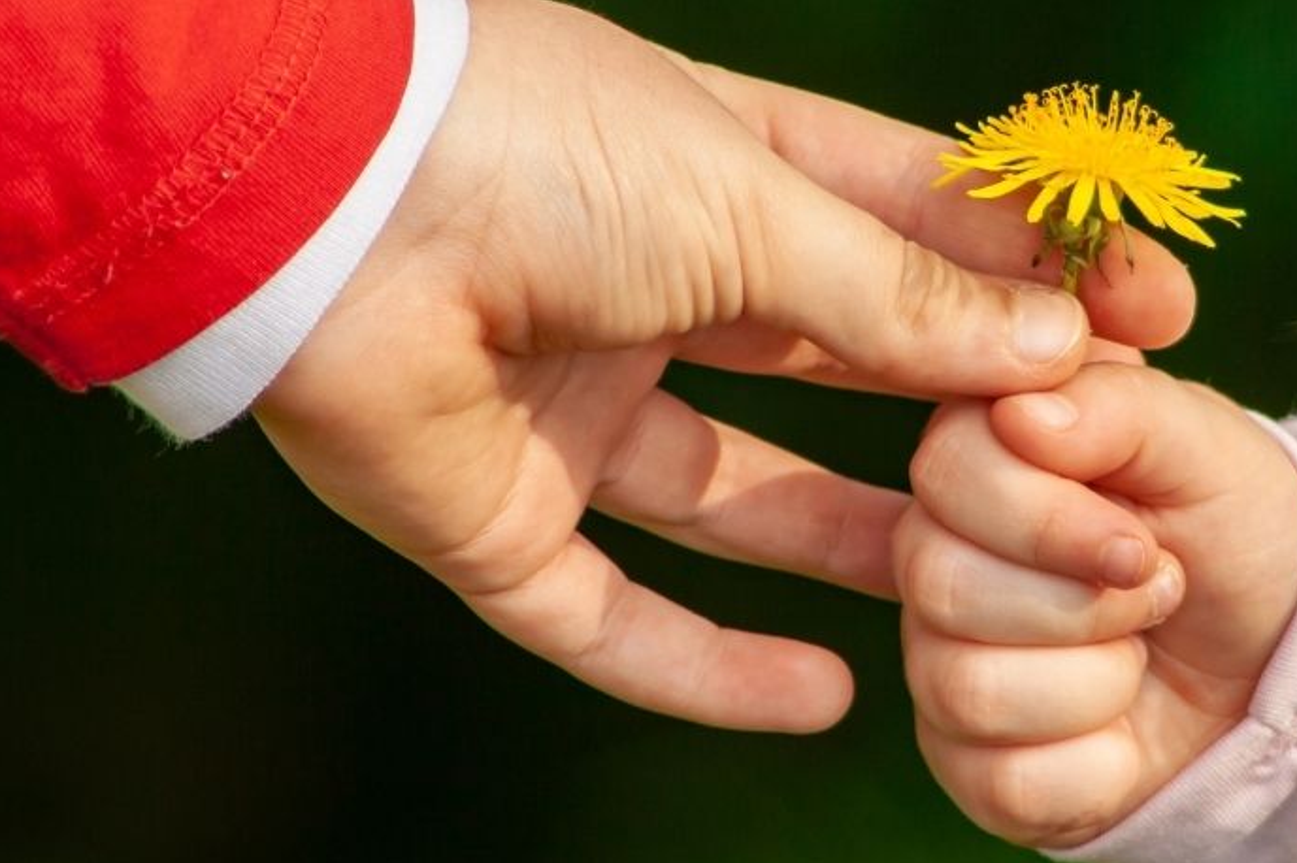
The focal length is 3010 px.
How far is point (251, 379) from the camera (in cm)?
33.8
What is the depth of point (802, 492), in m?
0.407
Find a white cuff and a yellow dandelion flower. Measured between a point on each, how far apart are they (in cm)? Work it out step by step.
White cuff: at (325, 257), depth ≈ 33.6 cm
Yellow dandelion flower: at (1090, 170), depth ≈ 35.0 cm
Offset in the image plane ≈ 8.6 cm
Depth offset = 35.0 − 33.6 = 1.4 cm
Distance = √(offset in the image plane² + depth offset²) = √(8.6² + 1.4²) = 8.7 cm
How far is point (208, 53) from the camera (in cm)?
32.3
